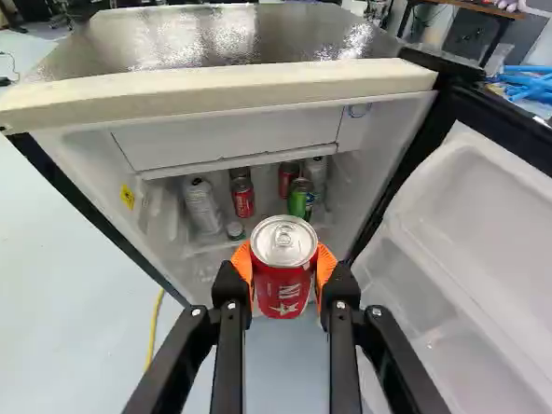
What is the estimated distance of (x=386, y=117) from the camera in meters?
0.330

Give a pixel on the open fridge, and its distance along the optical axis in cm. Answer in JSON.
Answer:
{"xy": [212, 87], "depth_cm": 21.0}

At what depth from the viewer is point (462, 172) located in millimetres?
240

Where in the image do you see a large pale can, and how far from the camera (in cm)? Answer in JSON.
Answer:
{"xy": [202, 205], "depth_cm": 49.2}

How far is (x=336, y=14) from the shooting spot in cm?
42.7

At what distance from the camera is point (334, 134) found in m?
0.387

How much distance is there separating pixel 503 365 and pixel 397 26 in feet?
11.388

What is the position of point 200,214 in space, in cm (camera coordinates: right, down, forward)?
(-16.9, 1.8, 51.0)

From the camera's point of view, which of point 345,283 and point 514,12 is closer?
point 345,283

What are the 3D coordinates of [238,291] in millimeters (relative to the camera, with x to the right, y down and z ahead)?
(-23, 52, 137)

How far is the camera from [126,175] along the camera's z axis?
333 mm

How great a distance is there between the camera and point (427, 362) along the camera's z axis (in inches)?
13.13

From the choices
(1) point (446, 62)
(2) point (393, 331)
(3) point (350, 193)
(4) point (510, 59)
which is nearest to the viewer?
(2) point (393, 331)

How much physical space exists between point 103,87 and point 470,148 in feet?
1.205

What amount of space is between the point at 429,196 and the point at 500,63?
10.584 feet

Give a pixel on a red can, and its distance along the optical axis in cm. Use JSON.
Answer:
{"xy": [285, 286], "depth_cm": 17.8}

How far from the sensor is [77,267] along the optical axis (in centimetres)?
90.8

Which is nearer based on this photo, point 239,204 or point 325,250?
point 325,250

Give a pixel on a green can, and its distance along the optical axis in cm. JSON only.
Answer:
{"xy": [300, 198], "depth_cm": 52.8}

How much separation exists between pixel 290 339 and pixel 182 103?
799 mm

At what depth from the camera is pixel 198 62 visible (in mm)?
252
